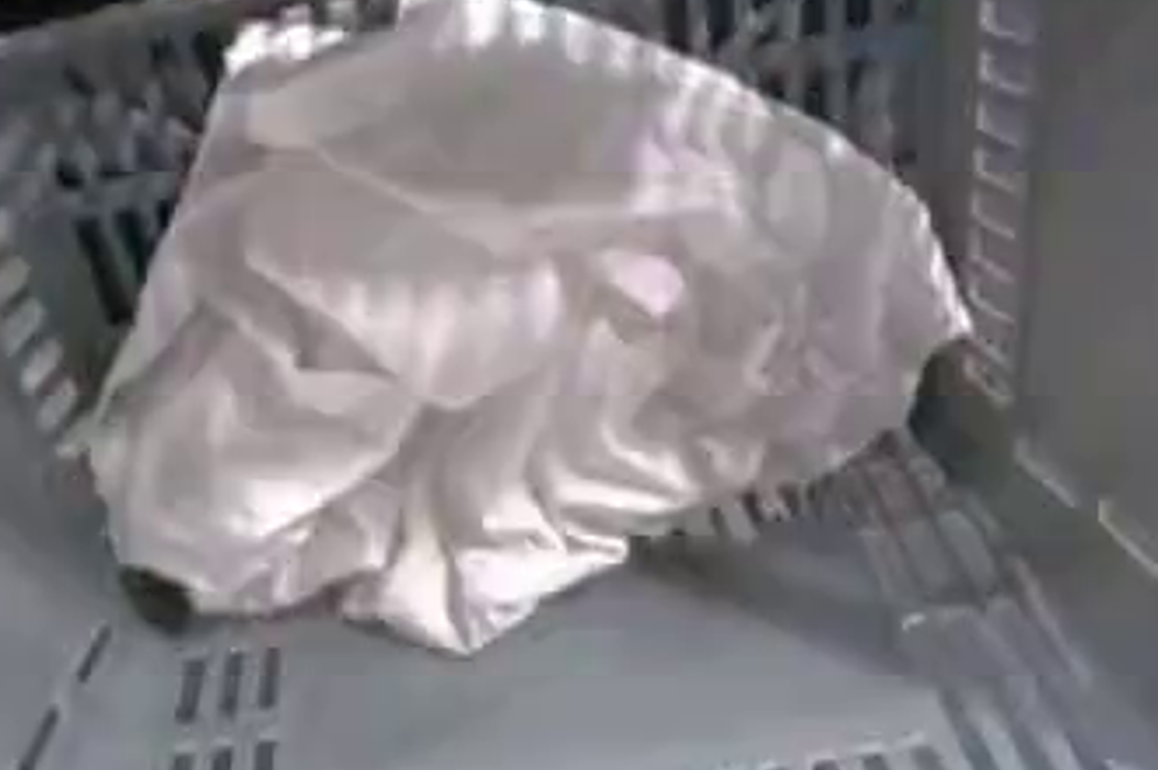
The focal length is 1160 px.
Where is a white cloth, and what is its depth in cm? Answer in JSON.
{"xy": [554, 299], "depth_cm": 36.2}
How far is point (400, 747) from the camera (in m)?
0.405
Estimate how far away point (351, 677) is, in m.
0.431
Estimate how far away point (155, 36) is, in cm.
41.3
